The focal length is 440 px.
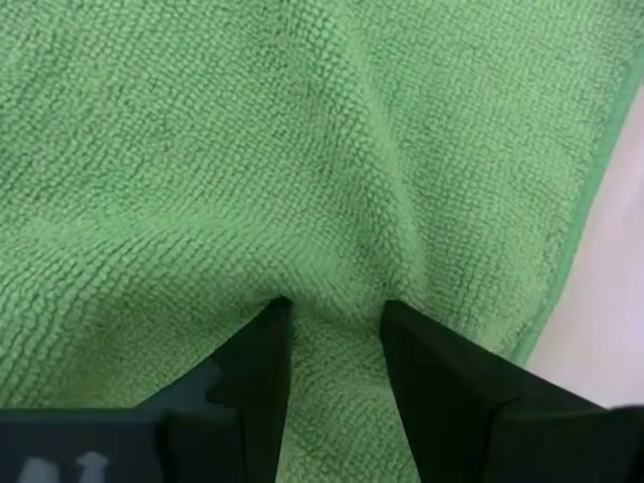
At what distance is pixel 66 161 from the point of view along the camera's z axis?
97 millimetres

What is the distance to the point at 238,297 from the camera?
10.3 centimetres

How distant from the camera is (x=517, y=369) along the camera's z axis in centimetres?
7.1

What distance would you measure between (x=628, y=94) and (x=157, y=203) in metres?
0.133

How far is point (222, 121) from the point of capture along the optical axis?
0.109 m

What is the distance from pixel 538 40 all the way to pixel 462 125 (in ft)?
0.118

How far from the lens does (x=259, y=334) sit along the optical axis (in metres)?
0.084

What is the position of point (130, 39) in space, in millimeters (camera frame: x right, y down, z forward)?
(-46, -49, 102)

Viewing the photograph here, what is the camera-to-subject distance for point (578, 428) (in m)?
0.044

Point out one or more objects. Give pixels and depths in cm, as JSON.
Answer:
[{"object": "green towel", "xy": [333, 269], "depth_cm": 11.0}]

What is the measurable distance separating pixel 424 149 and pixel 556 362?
0.221 ft

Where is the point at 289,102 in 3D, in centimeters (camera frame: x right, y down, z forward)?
(-0.9, -3.6, 11.3)

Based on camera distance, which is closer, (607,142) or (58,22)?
(58,22)

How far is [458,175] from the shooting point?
119mm

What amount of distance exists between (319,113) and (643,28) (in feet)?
0.317

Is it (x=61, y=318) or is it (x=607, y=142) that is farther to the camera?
(x=607, y=142)

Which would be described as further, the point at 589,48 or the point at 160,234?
the point at 589,48

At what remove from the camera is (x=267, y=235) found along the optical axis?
10.7cm
